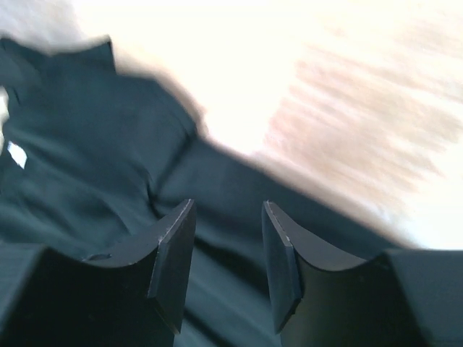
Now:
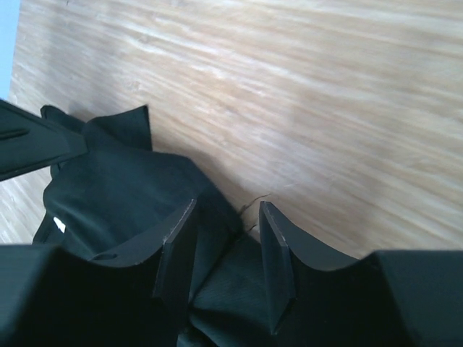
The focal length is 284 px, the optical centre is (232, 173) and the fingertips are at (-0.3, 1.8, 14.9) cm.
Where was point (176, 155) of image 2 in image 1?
[142, 78]
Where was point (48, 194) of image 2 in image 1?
[8, 125]
